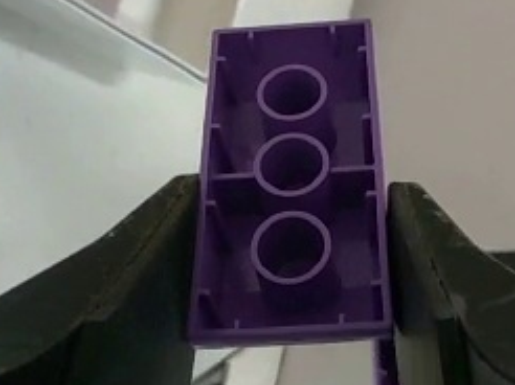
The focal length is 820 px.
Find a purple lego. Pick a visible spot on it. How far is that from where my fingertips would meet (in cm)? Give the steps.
Where the fingertips would meet: at (309, 195), depth ≈ 14.9 cm
Purple lego: at (292, 245), depth ≈ 13.6 cm
Ahead = object depth − fingertip depth = 13.6 − 14.9 = -1.3 cm
Right of the fingertips ≈ -0.2 cm
Down from the fingertips ≈ 0.7 cm
Distance = √(ahead² + right² + down²) = √((-1.3)² + (-0.2)² + 0.7²) = 1.5 cm
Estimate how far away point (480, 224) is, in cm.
84.3
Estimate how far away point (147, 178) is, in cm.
44.9
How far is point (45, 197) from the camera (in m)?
0.35
